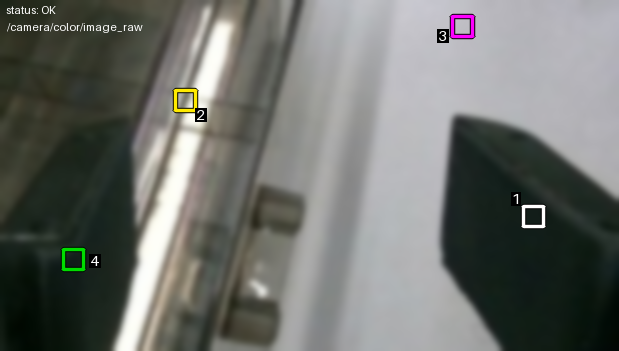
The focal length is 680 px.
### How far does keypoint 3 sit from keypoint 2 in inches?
Approximately 6.5 in

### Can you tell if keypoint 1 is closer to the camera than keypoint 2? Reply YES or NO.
YES

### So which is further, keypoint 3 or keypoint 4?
Keypoint 3

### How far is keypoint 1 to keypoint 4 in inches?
Approximately 2.1 in

